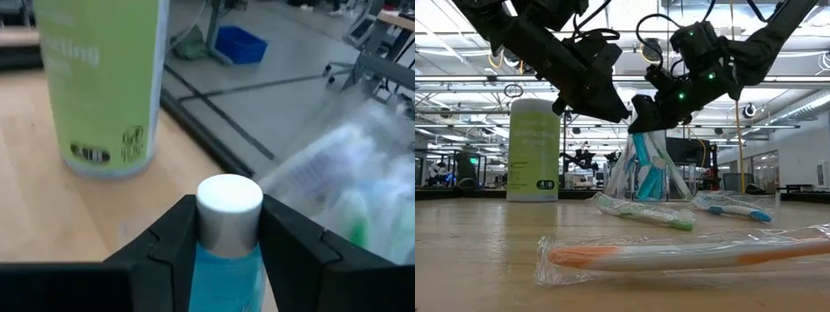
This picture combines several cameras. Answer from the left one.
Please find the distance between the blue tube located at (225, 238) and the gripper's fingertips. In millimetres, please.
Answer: 20 mm
